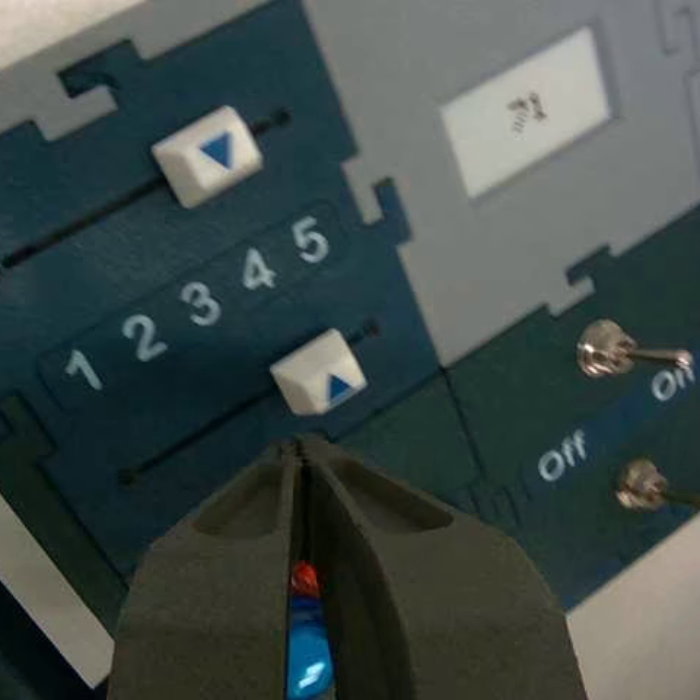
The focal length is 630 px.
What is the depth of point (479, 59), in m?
0.15
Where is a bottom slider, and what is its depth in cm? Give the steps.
Pixel: (320, 372)
Endpoints: (284, 396), (353, 356)
Size in pixels = √((353 − 284)² + (396 − 356)²) = 80 px
Real size ≈ 1.9 cm
Distance = focal length × real size ÷ size in pixels = 630 × 1.9 ÷ 80 = 15.0 cm
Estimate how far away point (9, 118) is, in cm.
12.3
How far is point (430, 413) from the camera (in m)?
0.17
